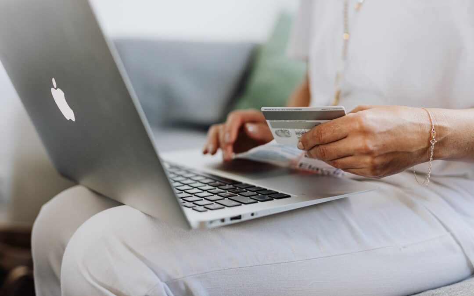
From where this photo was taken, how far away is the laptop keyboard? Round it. The depth is 0.68 meters.
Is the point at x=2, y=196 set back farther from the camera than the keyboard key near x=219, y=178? Yes
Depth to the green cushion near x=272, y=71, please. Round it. The green cushion near x=272, y=71 sits about 1.57 meters away.
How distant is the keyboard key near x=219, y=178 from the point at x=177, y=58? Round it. roughly 0.80 meters
